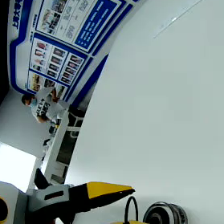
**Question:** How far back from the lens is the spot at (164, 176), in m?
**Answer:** It's 0.168 m away.

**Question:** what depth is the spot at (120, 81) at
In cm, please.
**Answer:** It's 48.3 cm away.

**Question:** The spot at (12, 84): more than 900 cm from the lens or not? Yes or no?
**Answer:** No.

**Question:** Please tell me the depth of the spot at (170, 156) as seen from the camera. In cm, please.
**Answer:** 17.5 cm, roughly.

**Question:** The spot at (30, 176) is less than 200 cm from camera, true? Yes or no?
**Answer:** No.

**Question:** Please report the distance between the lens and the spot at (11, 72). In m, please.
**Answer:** It's about 3.485 m away.

